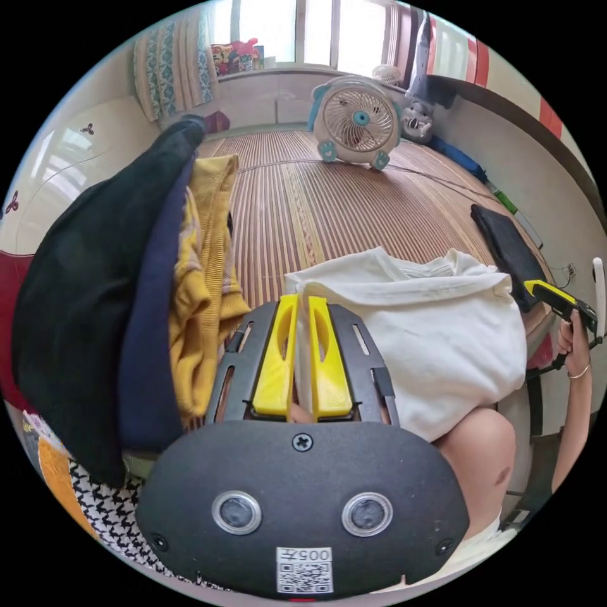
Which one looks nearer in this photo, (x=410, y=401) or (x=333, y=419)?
(x=333, y=419)

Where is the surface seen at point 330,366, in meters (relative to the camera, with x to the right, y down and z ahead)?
(0.012, 0.027, 0.078)

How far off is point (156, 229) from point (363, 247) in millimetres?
292

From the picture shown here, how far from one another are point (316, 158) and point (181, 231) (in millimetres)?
575

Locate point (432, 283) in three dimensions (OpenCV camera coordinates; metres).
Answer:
(0.228, -0.042, 0.268)

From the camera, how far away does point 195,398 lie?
9.8cm

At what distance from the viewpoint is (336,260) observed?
0.880 feet

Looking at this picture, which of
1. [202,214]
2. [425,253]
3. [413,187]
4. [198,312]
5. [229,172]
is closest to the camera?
[198,312]

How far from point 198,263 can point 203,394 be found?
0.098 meters

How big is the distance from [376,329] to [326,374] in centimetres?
17.8

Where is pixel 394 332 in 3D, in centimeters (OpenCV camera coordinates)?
(12.5, 3.5, 23.0)

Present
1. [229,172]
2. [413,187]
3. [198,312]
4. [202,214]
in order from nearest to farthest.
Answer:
[198,312]
[202,214]
[229,172]
[413,187]

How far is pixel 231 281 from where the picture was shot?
16.0cm

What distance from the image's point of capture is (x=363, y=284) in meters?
0.249

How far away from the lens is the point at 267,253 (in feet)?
0.898

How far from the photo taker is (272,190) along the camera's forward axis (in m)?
0.362

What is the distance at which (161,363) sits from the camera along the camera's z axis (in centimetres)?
7.6

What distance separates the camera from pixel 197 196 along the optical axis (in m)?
0.153

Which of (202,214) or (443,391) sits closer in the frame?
(202,214)

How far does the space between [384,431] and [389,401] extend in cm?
1.8

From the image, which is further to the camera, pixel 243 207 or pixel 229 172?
pixel 243 207

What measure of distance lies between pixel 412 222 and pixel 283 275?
1.077 ft

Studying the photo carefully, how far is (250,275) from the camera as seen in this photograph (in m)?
0.256
